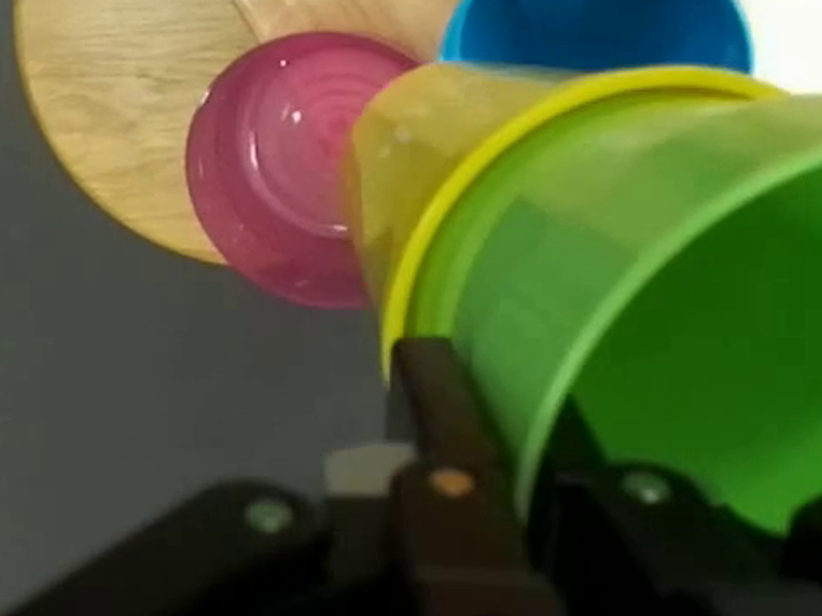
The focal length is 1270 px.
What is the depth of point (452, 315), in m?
0.174
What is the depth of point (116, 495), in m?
2.004
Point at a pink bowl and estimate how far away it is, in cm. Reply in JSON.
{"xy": [293, 90], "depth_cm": 54.5}
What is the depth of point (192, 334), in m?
1.827
